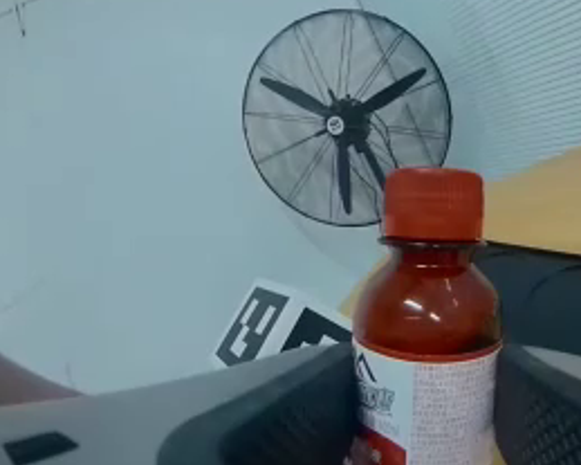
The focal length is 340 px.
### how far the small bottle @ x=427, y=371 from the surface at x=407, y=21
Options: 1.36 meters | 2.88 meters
1.36 meters

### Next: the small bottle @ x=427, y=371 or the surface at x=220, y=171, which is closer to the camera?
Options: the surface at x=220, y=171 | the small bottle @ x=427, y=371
the small bottle @ x=427, y=371

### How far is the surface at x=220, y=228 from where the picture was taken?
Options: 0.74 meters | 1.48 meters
1.48 meters

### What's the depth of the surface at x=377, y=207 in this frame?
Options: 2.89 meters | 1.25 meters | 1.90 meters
1.25 meters

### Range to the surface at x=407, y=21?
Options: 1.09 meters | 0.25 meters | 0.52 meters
1.09 meters

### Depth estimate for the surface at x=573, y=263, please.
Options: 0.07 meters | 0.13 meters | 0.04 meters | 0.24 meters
0.24 meters

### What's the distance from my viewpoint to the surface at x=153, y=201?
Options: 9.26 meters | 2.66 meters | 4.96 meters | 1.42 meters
1.42 meters

